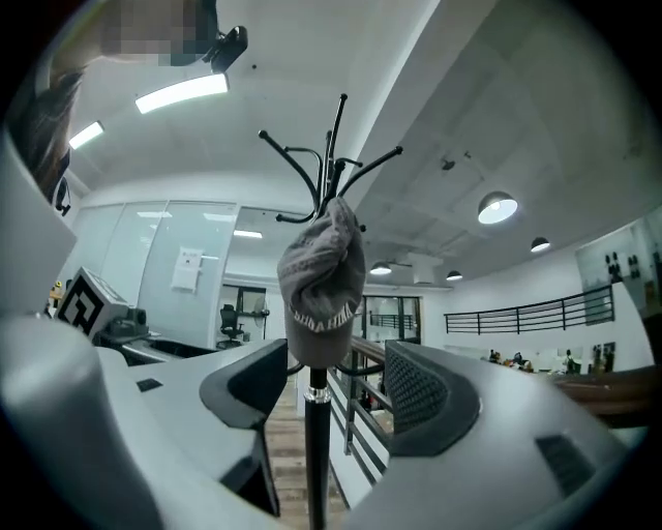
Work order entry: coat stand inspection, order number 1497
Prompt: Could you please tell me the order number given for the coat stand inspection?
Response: The order number is 1497.

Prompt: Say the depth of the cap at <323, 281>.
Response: about 0.18 m

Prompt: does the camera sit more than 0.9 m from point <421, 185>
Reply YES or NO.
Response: YES

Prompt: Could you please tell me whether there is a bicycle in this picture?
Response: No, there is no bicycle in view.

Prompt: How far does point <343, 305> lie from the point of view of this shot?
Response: about 0.20 m

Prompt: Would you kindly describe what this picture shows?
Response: A wide-angle view from a gripper shows a grey cap hanging on a black coat stand between the jaws, inside a bright indoor space with glass partitions, railings and ceiling lights.

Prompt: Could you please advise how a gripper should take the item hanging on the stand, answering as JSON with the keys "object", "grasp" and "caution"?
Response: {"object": "grey fabric cap", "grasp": "close the jaws gently on the soft fabric, then lift it up and clear of the hook", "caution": "avoid pulling sideways, which could tip the stand"}

